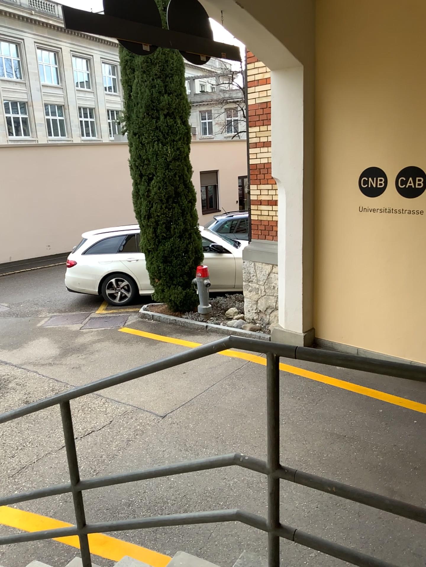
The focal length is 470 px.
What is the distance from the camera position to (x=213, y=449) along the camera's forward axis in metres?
3.99

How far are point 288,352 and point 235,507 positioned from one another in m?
2.18

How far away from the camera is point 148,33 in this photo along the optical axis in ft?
12.4

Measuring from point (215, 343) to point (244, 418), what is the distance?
9.93ft

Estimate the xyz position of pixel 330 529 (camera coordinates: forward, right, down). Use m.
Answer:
(3.14, 0.79, 1.68)

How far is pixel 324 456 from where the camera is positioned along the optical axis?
3844 mm

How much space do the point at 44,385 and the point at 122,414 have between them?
835 millimetres

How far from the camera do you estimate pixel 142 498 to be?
338 cm

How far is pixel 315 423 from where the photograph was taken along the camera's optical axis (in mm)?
4328

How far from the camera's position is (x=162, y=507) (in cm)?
331

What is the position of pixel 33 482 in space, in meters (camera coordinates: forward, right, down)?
(3.71, -1.41, 1.63)

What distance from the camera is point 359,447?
3.95 metres

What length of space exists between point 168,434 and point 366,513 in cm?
178

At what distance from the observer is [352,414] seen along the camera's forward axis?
444 cm

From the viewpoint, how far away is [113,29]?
3.50 m

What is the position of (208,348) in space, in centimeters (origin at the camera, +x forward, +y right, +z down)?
(168, -1, 25)

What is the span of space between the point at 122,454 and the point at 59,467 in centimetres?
53
